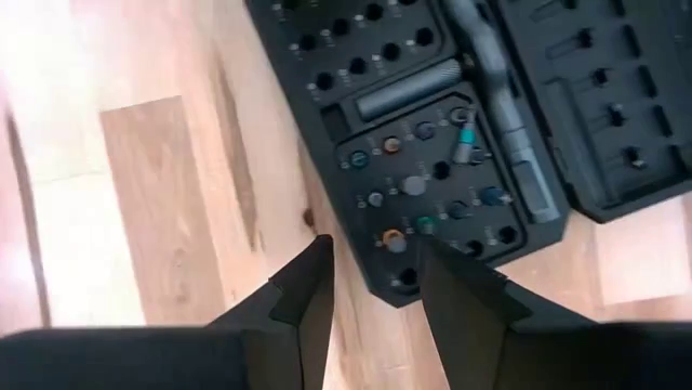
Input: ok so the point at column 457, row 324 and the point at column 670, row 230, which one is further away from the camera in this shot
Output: point at column 670, row 230
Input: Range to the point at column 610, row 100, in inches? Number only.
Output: 5.6
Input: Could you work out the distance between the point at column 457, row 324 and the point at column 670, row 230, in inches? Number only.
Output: 5.8
